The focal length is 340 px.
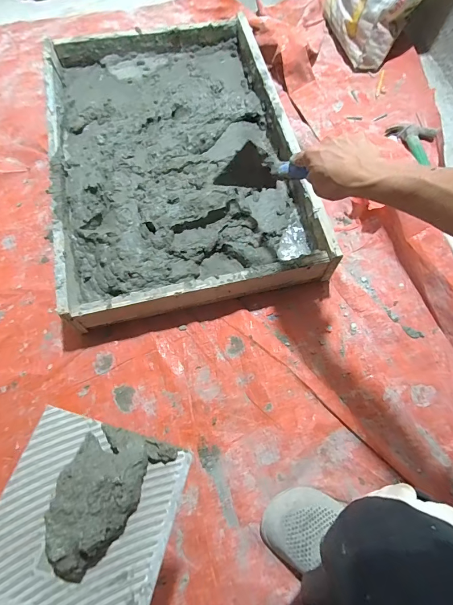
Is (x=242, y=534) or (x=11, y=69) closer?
(x=242, y=534)

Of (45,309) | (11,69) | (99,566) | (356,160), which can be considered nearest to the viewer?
(99,566)

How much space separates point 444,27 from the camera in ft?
3.026

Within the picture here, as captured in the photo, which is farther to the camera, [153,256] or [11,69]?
[11,69]

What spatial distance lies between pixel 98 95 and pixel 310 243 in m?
0.664

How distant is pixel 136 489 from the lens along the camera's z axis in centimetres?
30.2

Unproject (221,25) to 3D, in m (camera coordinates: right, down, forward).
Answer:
(-0.013, -0.733, 0.896)

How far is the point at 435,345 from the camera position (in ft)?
2.236

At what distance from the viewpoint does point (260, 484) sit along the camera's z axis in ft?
1.938

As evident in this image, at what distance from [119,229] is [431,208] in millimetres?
532

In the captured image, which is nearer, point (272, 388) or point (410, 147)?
point (272, 388)

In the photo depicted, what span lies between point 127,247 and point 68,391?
0.296 meters

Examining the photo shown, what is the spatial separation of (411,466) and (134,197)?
0.728m

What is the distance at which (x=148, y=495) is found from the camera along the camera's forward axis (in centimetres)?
31.5

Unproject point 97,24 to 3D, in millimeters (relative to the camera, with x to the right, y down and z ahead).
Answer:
(-386, -828, 1008)

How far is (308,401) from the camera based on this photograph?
2.080 feet

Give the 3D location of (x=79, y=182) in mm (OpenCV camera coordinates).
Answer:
(-308, -252, 711)

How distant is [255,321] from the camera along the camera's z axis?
683 millimetres

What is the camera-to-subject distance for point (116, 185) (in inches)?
27.78

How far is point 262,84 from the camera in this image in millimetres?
810

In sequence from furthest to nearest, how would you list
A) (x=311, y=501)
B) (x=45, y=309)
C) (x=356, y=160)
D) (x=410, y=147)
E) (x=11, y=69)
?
(x=11, y=69) > (x=410, y=147) > (x=45, y=309) > (x=311, y=501) > (x=356, y=160)

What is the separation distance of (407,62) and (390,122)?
0.743 feet

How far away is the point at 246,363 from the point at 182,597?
1.259 feet
